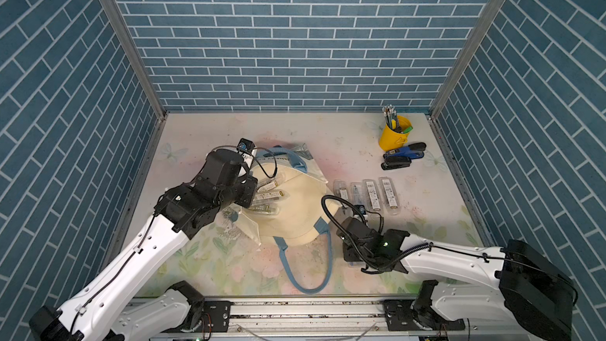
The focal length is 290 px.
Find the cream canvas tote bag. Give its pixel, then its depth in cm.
(308, 211), 92.3 cm
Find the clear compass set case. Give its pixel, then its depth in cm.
(340, 187), 99.3 cm
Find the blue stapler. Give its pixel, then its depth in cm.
(417, 149), 107.6 cm
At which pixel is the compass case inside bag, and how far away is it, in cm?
(260, 196), 93.3 cm
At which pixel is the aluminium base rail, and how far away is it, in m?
(157, 333), 0.723 m
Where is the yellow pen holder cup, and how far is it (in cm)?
(390, 140), 104.6 cm
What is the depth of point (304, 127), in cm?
120.2
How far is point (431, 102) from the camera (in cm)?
125.8
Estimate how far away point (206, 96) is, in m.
1.223
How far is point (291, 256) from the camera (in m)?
0.855
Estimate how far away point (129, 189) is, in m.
1.047
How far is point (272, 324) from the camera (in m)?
0.744
